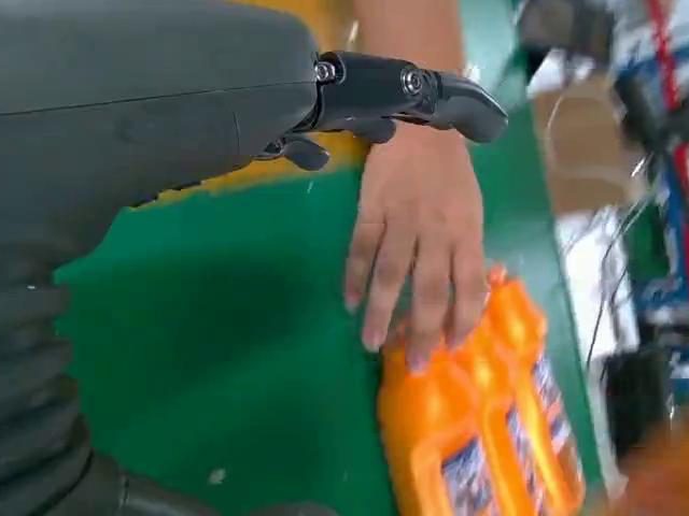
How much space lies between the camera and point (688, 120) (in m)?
1.12

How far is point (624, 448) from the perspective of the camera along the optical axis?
0.83m

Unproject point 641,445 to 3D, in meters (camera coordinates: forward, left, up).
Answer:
(0.813, -0.559, -0.355)

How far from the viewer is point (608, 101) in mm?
657

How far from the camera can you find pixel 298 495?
0.30 metres

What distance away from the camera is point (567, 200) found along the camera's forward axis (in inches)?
27.78

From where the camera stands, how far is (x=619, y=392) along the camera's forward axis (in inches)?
32.95

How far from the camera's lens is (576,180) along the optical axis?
693mm

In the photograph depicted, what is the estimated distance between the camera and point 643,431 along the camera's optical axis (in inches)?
32.07

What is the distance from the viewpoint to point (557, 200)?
71.5 cm
